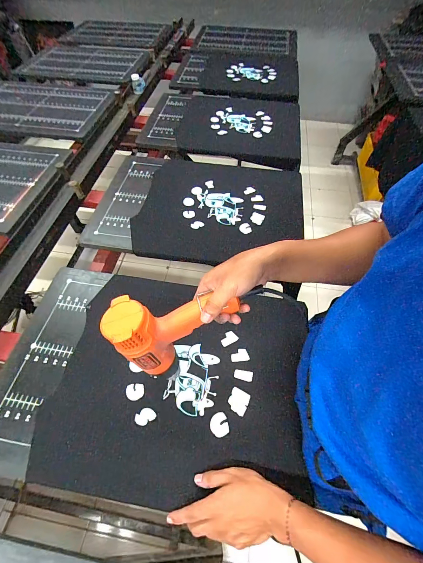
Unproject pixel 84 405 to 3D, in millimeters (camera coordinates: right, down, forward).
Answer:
(-235, 228, 514)

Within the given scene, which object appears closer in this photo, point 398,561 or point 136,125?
point 398,561

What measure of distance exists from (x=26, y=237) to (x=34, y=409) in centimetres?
45.8

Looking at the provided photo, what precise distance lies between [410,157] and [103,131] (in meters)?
1.646

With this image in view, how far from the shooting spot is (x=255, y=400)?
0.508 m

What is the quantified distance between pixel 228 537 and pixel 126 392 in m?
0.269

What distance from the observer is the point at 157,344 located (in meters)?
0.394

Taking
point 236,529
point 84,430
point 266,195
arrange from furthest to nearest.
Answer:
point 266,195
point 84,430
point 236,529

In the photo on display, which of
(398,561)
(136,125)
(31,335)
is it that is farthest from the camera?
(136,125)

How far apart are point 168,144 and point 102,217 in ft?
1.633

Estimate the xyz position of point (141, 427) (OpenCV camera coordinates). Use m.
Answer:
(-0.124, 0.257, 0.492)

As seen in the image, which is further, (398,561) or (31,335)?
(31,335)

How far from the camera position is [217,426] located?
491 mm

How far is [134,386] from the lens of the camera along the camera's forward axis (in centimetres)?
52.6

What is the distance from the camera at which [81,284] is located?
2.115 ft

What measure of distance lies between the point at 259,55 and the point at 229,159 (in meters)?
1.459

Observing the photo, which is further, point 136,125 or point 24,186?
point 136,125

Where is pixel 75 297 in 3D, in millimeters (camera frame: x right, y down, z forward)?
(-317, 34, 630)

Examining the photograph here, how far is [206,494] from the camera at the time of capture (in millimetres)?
436

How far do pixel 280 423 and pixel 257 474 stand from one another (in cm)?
8.7

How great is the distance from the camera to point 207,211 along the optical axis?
0.780 meters

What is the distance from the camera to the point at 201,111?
1119 mm

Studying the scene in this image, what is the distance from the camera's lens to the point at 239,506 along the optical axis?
40.5cm
